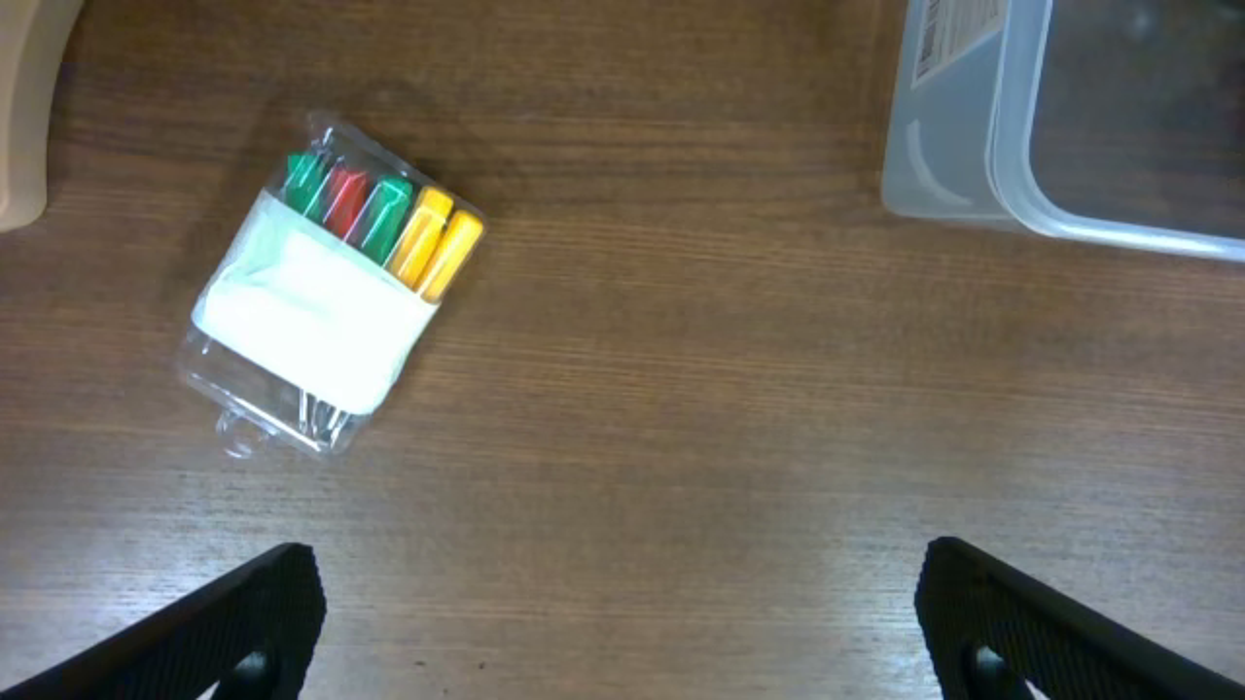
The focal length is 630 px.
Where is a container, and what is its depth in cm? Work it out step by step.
Location: (318, 304)
Opposite edges: (228, 253), (404, 357)
Apparent size = sqrt((404 - 228)**2 + (357 - 253)**2) = 204 px
Physical size ~ 6.8 cm
Distance from the camera = focal length * physical size / apparent size = 630 * 6.8 / 204 = 21.0 cm
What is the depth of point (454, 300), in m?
0.246
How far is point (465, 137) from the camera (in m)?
0.238
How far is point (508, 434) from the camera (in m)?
0.254
